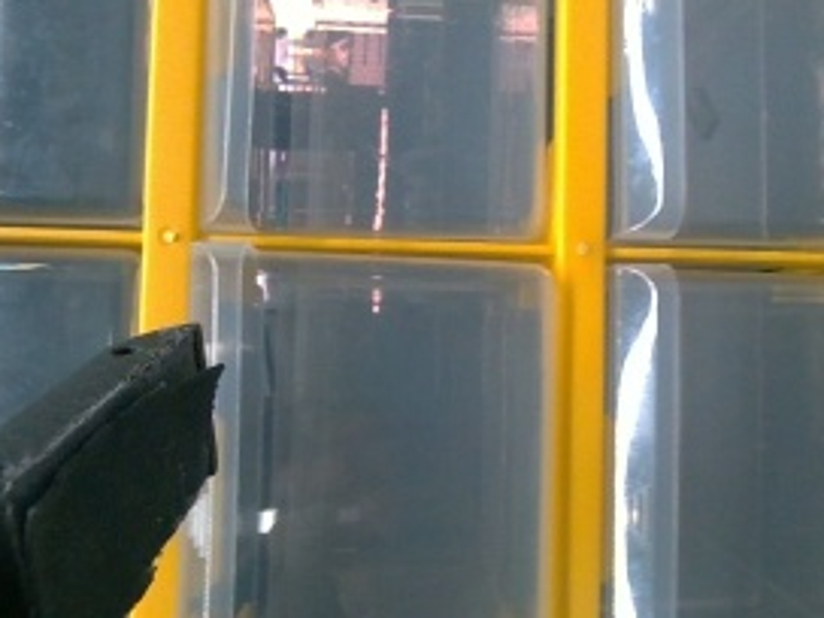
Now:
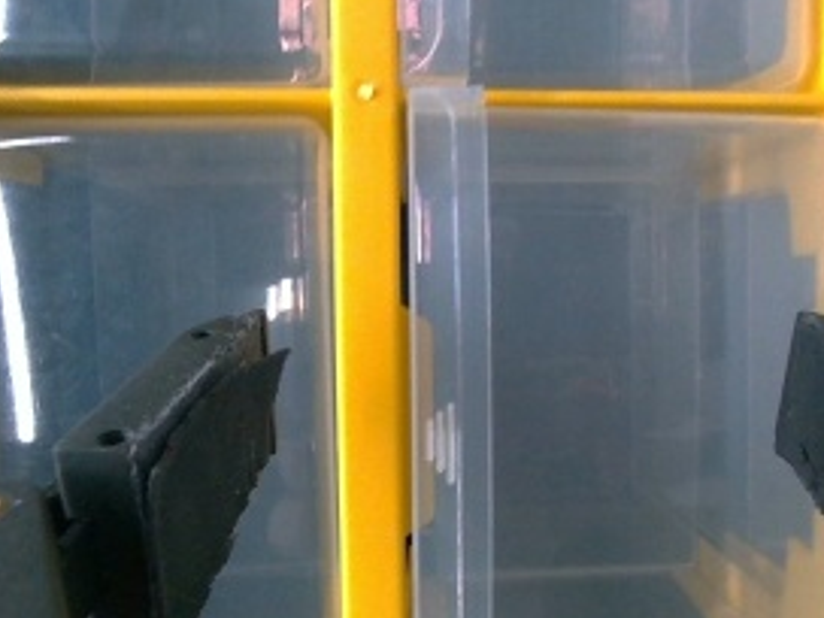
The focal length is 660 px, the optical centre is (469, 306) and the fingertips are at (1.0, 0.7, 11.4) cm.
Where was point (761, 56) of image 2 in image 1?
[507, 212]
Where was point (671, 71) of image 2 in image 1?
[427, 222]
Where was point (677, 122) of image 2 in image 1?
[425, 265]
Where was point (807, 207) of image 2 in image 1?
[532, 335]
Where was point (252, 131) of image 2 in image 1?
[80, 262]
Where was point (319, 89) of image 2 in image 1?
[135, 231]
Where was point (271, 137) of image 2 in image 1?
[94, 268]
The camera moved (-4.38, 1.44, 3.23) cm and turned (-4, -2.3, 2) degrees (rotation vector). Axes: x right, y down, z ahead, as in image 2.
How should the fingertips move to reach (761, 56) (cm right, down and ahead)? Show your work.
Same point in image 1: (507, 212)
Lens distortion: small
Without the rotation = (507, 212) rotated by (4, 2.3, -2) degrees = (530, 162)
Disparity in x = 530 - 761 = -231 px
Pixels from centre = 530 - 469 = 61 px
Depth = (focal length · move right - pixels from centre · move ahead) / disparity = (660 · (-4.38) - 61 · 3.23) / (-231) = (-2890.8 - 197.03) / (-231) = -3087.83 / (-231) = 13.4 cm
Right of the camera = (x - centre x) · depth / focal length = (761 - 469) · 13.4 / 660 = 5.9 cm
Down from the camera = (y - centre y) · depth / focal length = (56 - 306) · 13.4 / 660 = -5.1 cm
Offset = (right, down, depth) - fingertips = (5.9, -5.1, 13.4) - (1.0, 0.7, 11.4) = (4.9, -5.8, 2.0) cm
Would closing now pinch that exact spot? no
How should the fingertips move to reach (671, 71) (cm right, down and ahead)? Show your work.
Same point in image 1: (427, 222)
Lens distortion: small
Without the rotation = (427, 222) rotated by (4, 2.3, -2) degrees = (449, 176)
Disparity in x = 449 - 671 = -222 px
Pixels from centre = 449 - 469 = -20 px
Depth = (focal length · move right - pixels from centre · move ahead) / disparity = (660 · (-4.38) - (-20) · 3.23) / (-222) = (-2890.8 - (-64.6)) / (-222) = -2826.2 / (-222) = 12.7 cm
Right of the camera = (x - centre x) · depth / focal length = (671 - 469) · 12.7 / 660 = 3.9 cm
Down from the camera = (y - centre y) · depth / focal length = (71 - 306) · 12.7 / 660 = -4.5 cm
Offset = (right, down, depth) - fingertips = (3.9, -4.5, 12.7) - (1.0, 0.7, 11.4) = (2.9, -5.2, 1.3) cm
Would closing now pinch that exact spot? no
